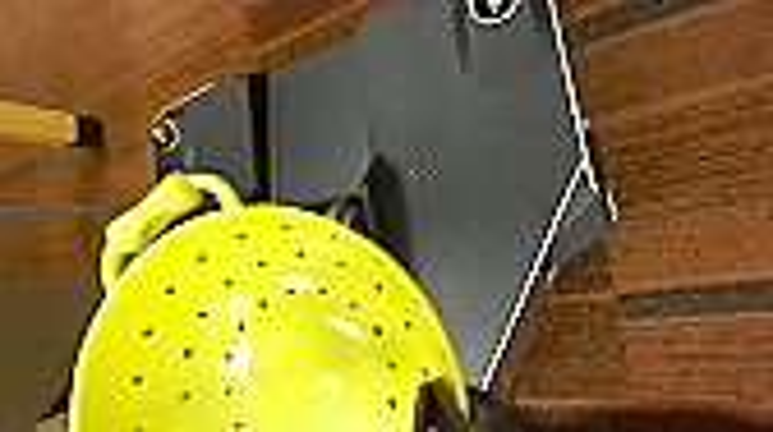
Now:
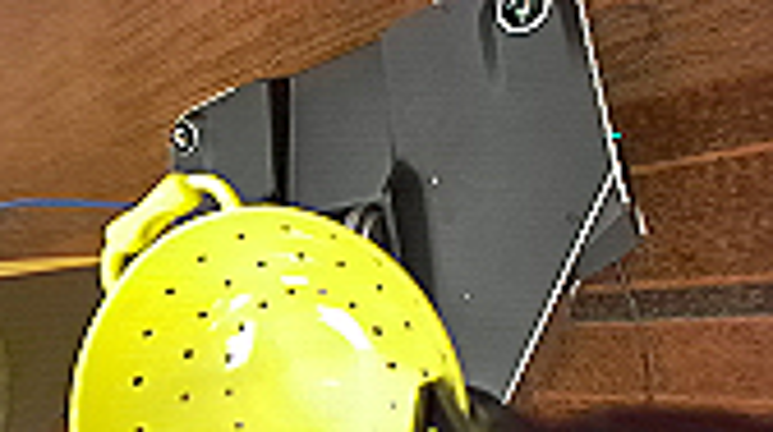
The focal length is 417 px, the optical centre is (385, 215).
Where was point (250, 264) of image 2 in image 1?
moved
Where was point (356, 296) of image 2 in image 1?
moved
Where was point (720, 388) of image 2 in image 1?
[665, 253]
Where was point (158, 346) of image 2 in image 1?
moved
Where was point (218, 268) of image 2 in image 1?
moved
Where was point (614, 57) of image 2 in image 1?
out of view
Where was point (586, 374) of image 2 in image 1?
hidden
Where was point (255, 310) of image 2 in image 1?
moved
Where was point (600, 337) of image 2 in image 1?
hidden
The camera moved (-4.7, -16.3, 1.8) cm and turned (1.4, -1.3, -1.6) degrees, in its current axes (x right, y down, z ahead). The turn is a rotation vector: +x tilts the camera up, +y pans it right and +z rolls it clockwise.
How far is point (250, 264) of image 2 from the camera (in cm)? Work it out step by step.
Match in image 1: it moved, so can't triangulate
Estimated depth ≈ 14.6 cm
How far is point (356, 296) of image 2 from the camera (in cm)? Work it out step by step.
Match in image 1: it moved, so can't triangulate
Estimated depth ≈ 14.9 cm
